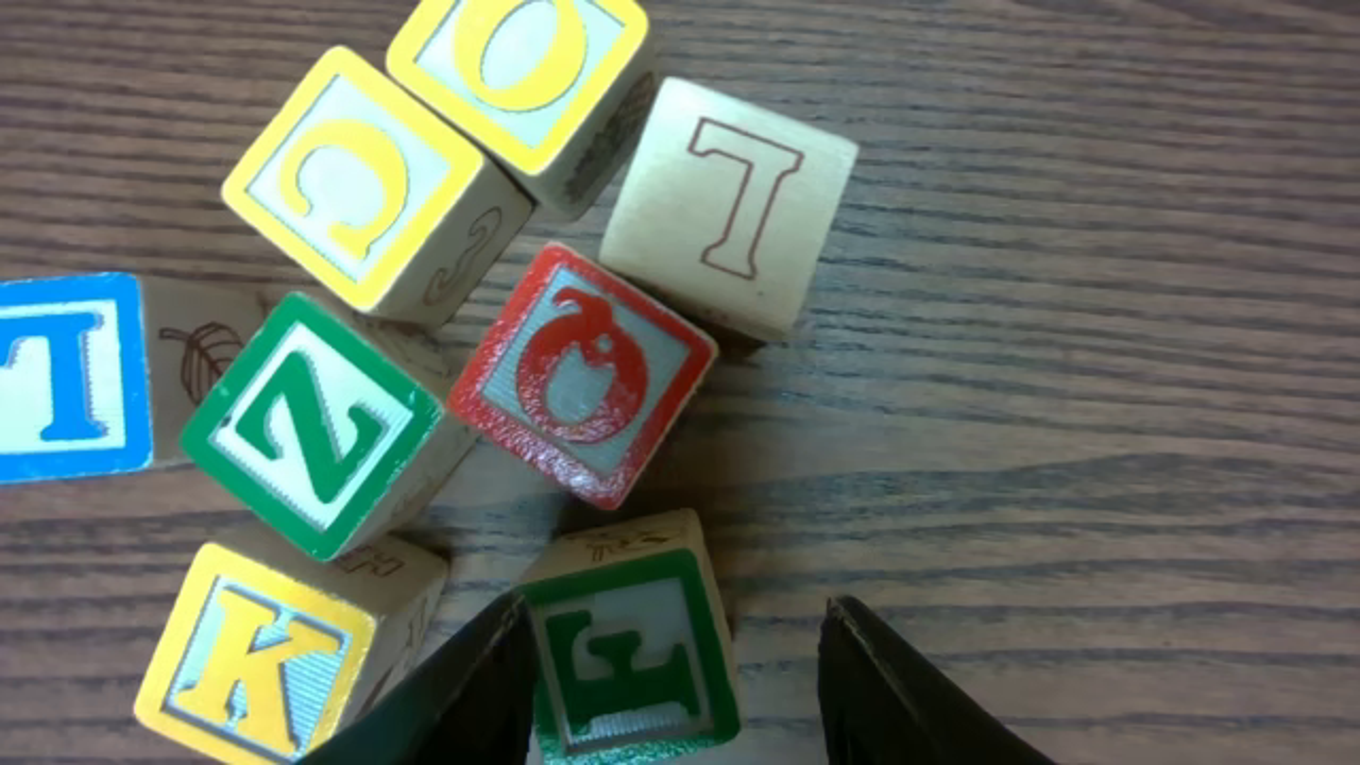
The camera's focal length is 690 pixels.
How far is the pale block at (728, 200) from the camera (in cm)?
9.9
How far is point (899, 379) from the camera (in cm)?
12.8
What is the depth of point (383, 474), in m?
0.100
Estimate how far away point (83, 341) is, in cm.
10.2
